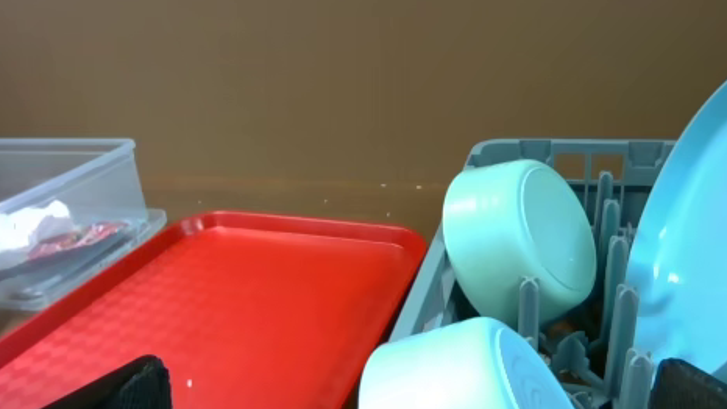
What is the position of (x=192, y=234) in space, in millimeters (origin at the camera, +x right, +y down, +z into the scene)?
(-190, 34, 588)

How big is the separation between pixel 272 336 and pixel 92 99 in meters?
0.564

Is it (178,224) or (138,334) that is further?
(178,224)

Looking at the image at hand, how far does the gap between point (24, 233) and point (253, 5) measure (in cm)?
35.2

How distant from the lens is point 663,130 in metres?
0.526

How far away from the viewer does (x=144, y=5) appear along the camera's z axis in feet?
2.249

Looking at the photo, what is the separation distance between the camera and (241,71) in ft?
2.222

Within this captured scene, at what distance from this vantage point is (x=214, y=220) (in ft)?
1.969

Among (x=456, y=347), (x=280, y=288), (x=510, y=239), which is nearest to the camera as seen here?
(x=456, y=347)

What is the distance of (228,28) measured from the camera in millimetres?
657

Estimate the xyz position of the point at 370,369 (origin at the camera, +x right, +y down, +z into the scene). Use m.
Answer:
(0.003, 0.063, 0.195)

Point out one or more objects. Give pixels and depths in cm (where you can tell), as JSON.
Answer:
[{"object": "blue bowl", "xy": [465, 395], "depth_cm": 16.5}, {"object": "rack wall", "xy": [542, 160]}]

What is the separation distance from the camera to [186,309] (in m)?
0.459

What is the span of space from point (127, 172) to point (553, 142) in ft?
1.480

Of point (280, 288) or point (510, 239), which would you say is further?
point (280, 288)

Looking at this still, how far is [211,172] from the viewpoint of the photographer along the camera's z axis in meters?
0.766

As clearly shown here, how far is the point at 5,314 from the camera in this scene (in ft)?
1.618

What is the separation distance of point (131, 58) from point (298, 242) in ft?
1.306
